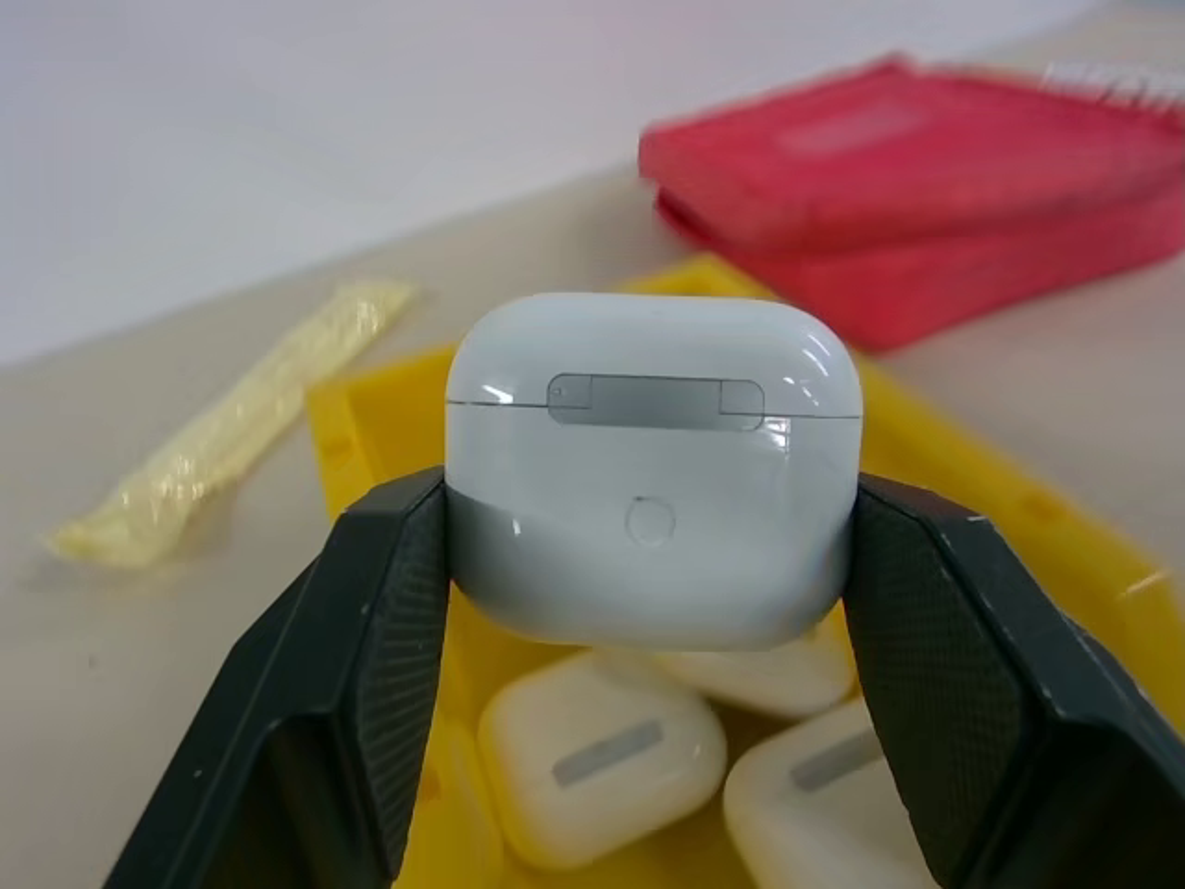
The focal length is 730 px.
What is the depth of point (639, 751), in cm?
16.0
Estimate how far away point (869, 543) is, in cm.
8.8
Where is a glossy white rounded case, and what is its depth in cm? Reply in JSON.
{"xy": [652, 471], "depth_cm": 8.8}
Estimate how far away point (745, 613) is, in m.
0.088
